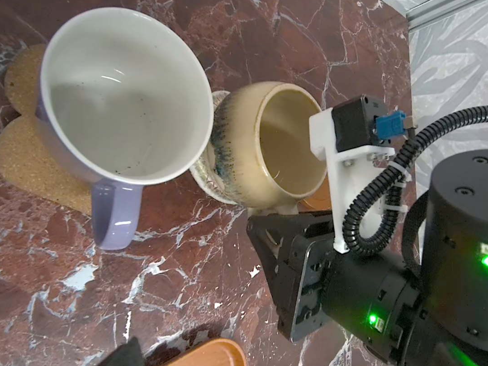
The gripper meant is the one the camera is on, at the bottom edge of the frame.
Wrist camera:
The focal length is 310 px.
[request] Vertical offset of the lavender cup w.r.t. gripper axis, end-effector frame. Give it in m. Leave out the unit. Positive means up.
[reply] +0.030
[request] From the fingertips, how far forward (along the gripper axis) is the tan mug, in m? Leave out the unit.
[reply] 0.142
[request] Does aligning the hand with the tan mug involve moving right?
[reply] no
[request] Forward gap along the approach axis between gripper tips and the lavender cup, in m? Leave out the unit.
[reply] 0.178
